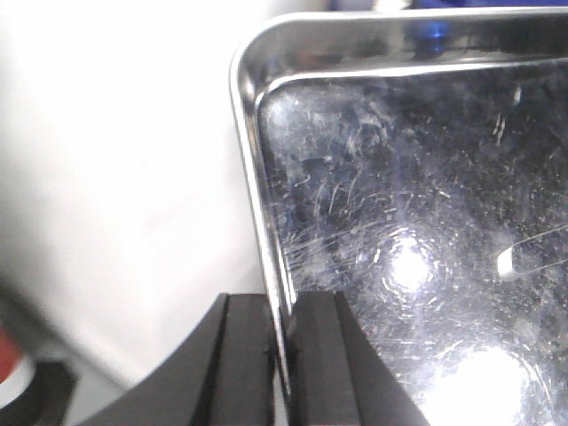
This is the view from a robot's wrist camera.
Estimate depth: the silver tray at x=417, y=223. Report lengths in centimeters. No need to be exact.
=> 15 cm, roughly.
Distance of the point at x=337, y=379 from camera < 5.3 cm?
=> No.
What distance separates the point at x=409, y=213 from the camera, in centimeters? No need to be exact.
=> The point at x=409, y=213 sits about 15 cm away.
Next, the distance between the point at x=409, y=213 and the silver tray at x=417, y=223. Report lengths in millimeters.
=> That's roughly 4 mm.
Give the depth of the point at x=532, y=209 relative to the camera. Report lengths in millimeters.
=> About 158 mm.
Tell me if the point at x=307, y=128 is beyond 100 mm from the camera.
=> Yes.
